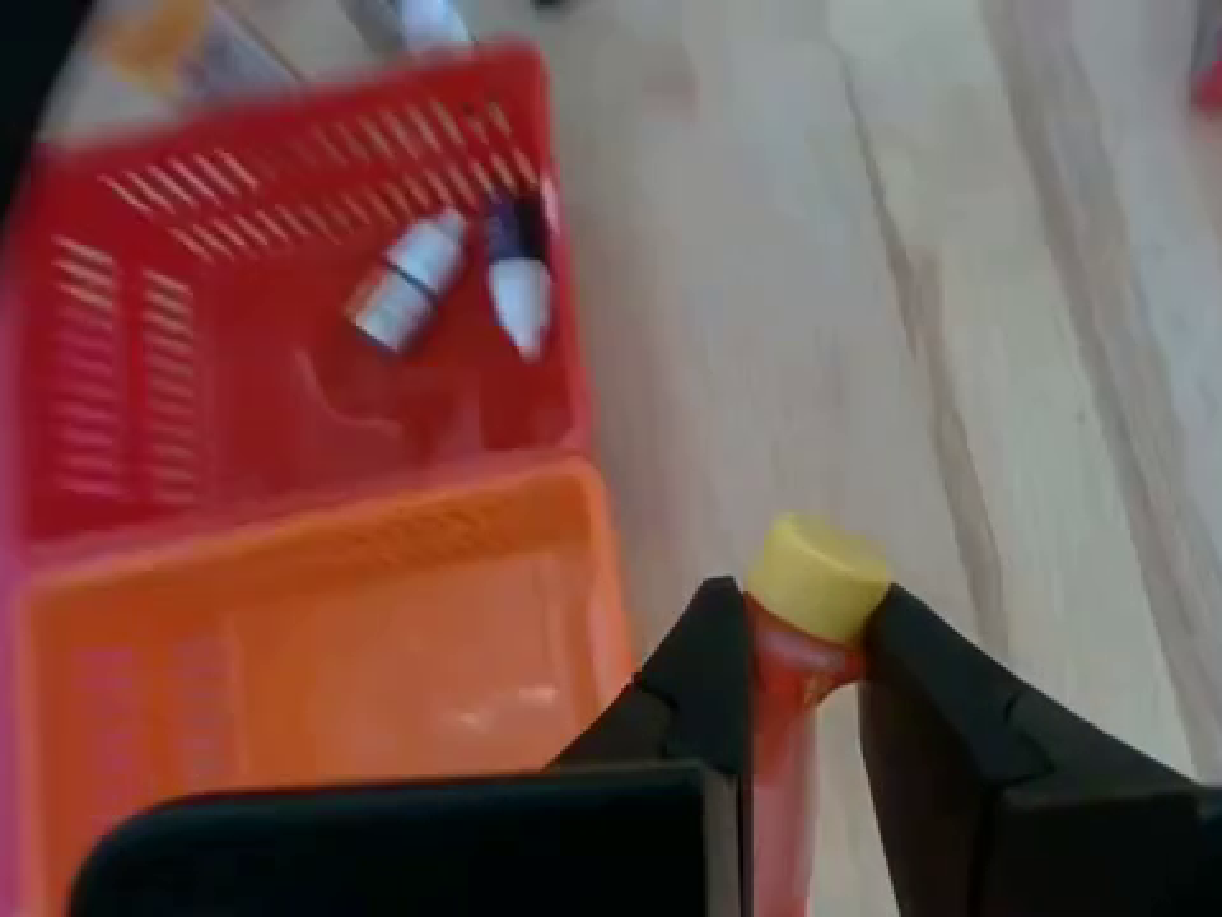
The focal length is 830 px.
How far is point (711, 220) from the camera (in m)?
0.256
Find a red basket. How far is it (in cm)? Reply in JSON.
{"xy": [210, 393], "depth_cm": 26.1}
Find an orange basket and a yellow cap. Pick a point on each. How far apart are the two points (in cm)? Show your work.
Orange basket: at (380, 638), depth ~ 24.6 cm
Yellow cap: at (821, 576), depth ~ 8.9 cm
Offset in the image plane ~ 12.1 cm
Depth offset = 24.6 - 8.9 = 15.7 cm
Distance = sqrt(offset in the image plane**2 + depth offset**2) = sqrt(12.1**2 + 15.7**2) = 19.8 cm
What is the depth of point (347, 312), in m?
0.262
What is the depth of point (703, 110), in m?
0.262
